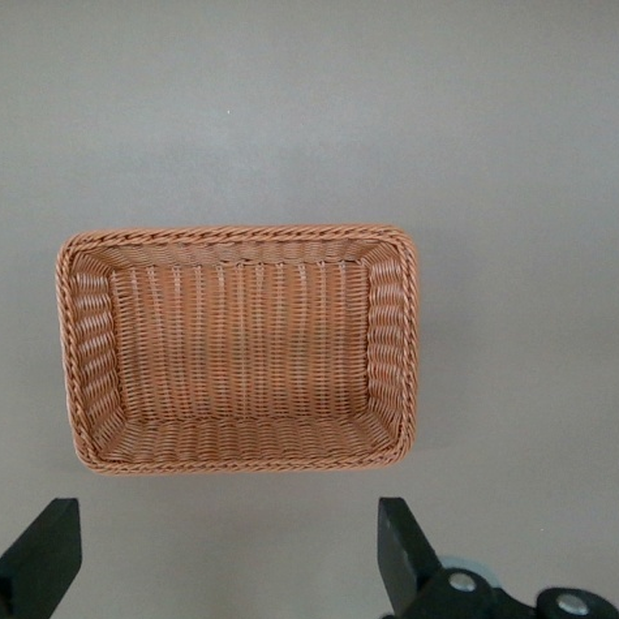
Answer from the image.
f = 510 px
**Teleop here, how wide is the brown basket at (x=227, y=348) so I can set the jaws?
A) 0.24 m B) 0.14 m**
A

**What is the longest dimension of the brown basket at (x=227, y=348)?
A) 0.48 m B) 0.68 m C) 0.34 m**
C

